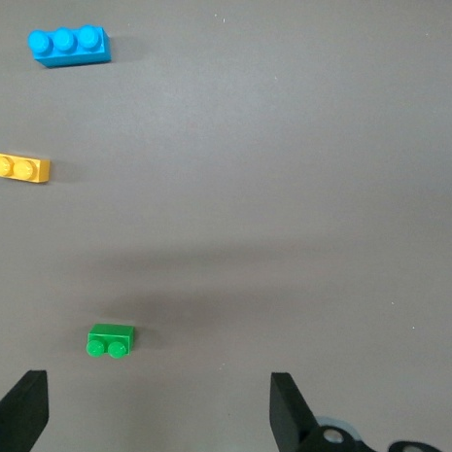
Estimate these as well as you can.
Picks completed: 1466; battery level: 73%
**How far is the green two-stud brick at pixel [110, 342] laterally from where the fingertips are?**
left by 10.0 centimetres

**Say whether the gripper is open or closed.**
The gripper is open.

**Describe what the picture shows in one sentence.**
Blue, yellow and green toy bricks lie spread out on a plain grey surface, with the black jaws of a gripper at the bottom edge.

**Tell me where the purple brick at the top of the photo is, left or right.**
Left, but that brick is blue.

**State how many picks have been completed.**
1466 picks have been completed.

